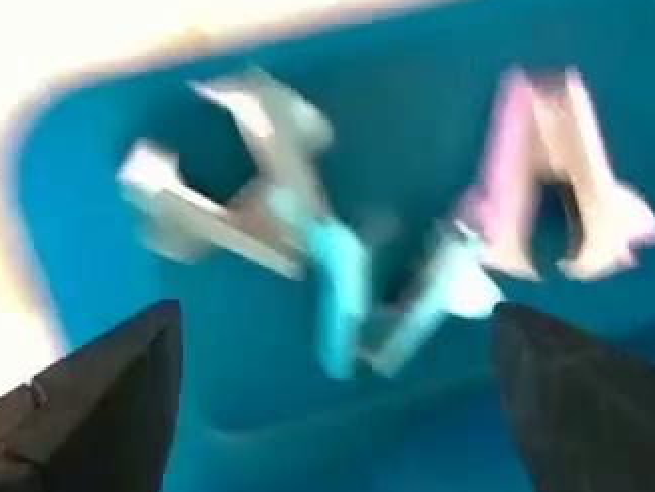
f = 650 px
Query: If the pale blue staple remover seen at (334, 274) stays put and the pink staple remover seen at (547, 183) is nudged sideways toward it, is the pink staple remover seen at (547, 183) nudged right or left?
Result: left
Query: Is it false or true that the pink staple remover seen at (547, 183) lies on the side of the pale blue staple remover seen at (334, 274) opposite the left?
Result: true
